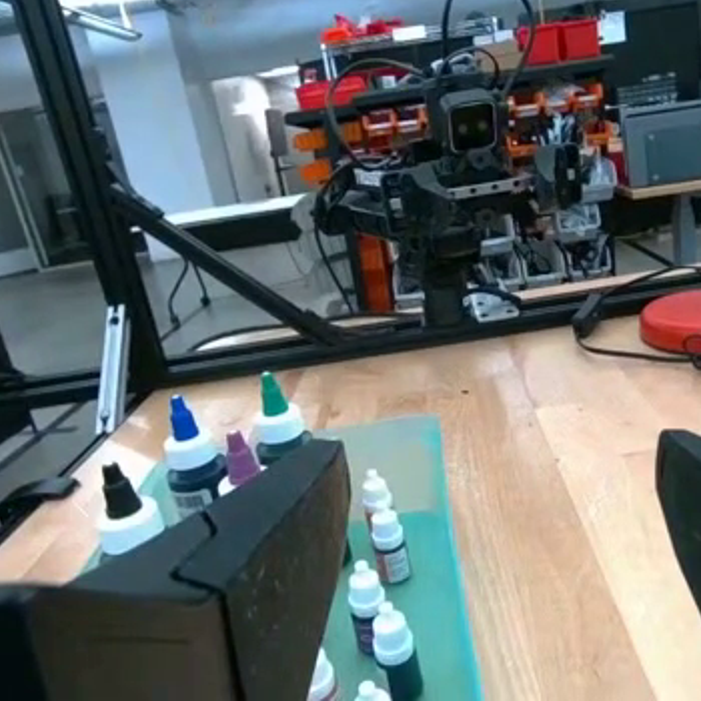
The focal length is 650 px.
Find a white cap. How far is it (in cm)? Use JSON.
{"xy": [367, 597], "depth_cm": 31.4}
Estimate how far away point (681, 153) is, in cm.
214.5
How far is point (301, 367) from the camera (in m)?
0.74
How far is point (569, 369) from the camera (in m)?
0.62
